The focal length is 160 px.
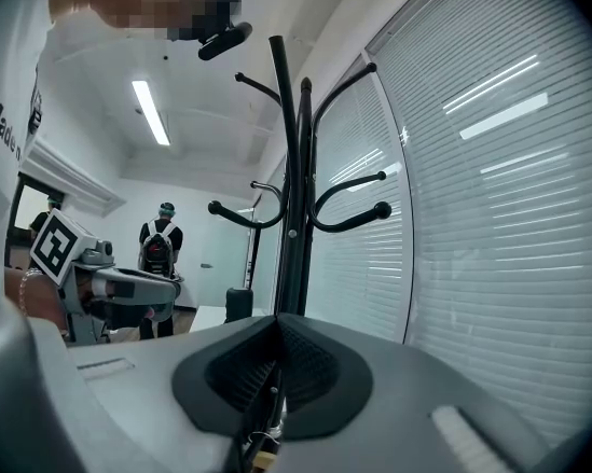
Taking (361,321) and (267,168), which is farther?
(267,168)

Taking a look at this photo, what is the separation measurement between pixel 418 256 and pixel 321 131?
1.255 m

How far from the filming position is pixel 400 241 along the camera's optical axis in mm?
562

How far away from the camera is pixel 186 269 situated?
3015 millimetres

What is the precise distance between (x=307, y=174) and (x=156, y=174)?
4.526 metres

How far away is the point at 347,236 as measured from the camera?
0.845 m

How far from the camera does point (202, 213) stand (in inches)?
131.40

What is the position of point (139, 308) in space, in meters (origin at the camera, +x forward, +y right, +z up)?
(0.129, -0.177, -0.084)

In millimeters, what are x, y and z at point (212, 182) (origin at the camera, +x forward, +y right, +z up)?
(3549, -1998, 1323)

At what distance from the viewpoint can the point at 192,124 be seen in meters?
2.553

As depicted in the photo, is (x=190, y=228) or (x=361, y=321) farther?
(x=190, y=228)

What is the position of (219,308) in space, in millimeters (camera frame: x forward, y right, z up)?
(1667, -874, -841)

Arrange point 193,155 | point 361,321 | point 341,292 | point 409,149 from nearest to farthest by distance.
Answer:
point 409,149
point 361,321
point 341,292
point 193,155

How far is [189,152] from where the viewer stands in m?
3.346

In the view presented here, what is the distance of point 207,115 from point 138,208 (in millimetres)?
2567

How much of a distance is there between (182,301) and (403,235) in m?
3.918

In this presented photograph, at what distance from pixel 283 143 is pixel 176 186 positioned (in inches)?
109.26

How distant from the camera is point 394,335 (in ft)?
1.653

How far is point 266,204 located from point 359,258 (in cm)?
223.9

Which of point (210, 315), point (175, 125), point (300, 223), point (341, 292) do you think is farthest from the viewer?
point (175, 125)

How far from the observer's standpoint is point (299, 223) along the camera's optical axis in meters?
0.290

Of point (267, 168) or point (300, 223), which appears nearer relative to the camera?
point (300, 223)

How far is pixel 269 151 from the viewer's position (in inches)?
121.19
